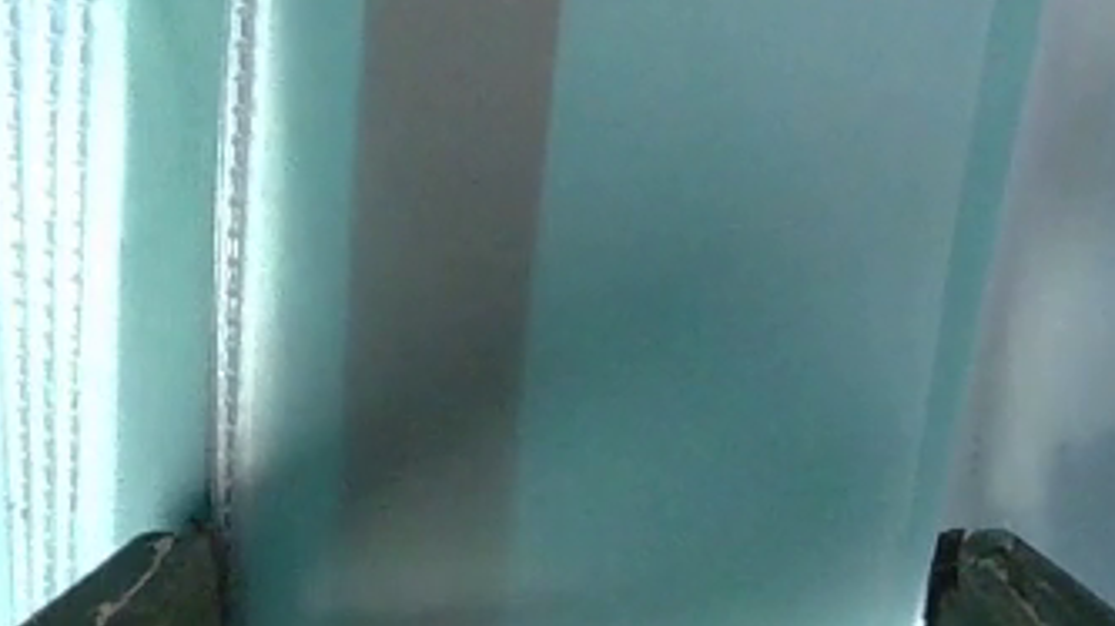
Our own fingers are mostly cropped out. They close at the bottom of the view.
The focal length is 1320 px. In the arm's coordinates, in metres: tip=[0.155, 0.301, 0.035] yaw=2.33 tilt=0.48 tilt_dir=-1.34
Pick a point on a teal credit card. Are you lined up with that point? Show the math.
Teal credit card: pixel (621, 212)
Where the gripper would land: (579, 599)
Offset right in the picture ≈ 0.002 m
Offset up in the picture ≈ 0.030 m
Picture right, in the arm's axes = (cos(yaw), sin(yaw)) = (cos(2.33), sin(2.33)) = (-0.688, 0.725)
Picture up, in the arm's axes = (-sin(yaw), cos(yaw)) = (-0.725, -0.688)
Move = offset right × picture right + offset up × picture up = 0.002 × (-0.688, 0.725) + 0.030 × (-0.725, -0.688) = (-0.023, -0.019) m
Target = tip + move = (0.155, 0.301) + (-0.023, -0.019) = (0.132, 0.282) m
Distance to move = √((-0.023)² + (-0.019)²) = 0.030 m
Lined up (within 0.02 m)? 0.030 ≥ 0.02, so no
